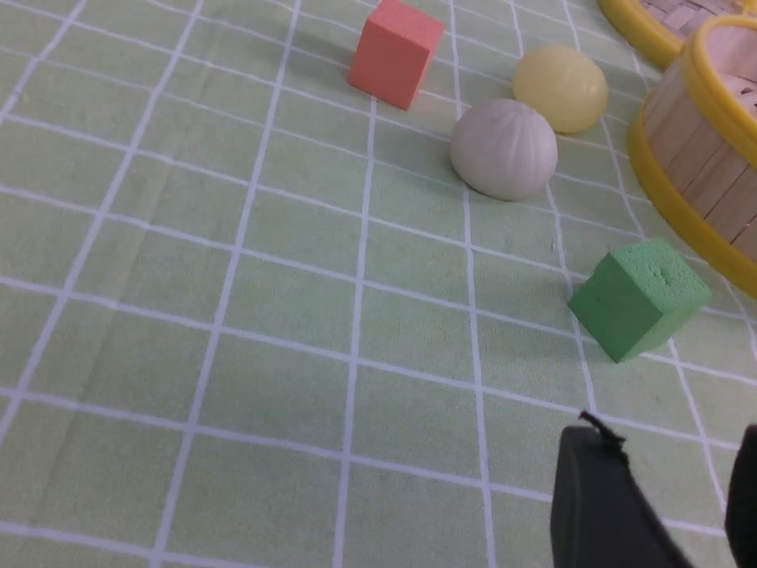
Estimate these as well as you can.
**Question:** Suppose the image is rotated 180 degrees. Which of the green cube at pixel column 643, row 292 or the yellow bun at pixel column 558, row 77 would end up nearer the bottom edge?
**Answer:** The yellow bun.

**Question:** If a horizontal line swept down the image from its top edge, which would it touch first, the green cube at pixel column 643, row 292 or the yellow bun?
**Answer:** The yellow bun.

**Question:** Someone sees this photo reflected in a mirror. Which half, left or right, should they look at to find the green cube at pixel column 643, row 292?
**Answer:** Left.

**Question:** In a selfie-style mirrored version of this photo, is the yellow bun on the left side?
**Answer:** Yes.

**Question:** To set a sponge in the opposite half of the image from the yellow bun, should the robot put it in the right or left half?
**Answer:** Left.

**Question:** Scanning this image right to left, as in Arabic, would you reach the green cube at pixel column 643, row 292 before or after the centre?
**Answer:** Before.

